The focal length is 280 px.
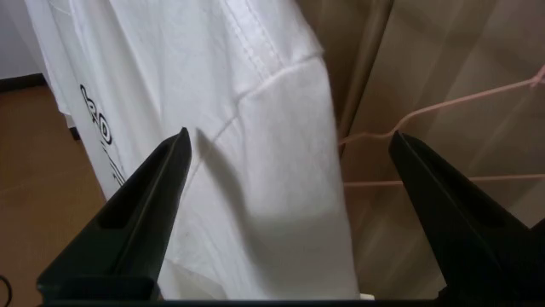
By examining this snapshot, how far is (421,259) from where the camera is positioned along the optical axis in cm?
86.7

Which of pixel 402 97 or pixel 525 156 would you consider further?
pixel 402 97

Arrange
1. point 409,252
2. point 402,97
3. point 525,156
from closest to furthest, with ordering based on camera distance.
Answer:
point 525,156 < point 402,97 < point 409,252

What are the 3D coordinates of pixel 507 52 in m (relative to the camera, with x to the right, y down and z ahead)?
(0.404, -0.175, 0.479)

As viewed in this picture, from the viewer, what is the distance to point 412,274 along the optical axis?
3.044 feet

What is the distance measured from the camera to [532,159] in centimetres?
50.9

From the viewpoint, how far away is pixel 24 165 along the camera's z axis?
145.9cm

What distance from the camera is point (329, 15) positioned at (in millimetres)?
747

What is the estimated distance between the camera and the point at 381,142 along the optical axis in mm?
770

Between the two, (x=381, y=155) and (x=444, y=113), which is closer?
(x=444, y=113)

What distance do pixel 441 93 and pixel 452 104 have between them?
3.3 cm

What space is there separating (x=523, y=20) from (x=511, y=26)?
0.051ft

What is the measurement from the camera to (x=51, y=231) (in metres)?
1.193

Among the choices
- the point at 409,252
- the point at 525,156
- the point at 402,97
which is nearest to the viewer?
the point at 525,156

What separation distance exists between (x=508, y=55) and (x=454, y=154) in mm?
228

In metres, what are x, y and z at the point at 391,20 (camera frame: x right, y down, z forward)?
(0.255, -0.288, 0.600)

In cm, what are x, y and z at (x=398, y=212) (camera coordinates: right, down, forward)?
(36.6, 17.3, 80.9)

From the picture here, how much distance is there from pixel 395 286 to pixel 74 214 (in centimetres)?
142.5

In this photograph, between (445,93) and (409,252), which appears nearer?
(445,93)

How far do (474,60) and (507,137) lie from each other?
0.166 m

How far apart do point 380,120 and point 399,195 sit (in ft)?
0.721

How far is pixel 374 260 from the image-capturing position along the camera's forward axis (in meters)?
0.996

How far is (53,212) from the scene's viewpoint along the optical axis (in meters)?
1.260
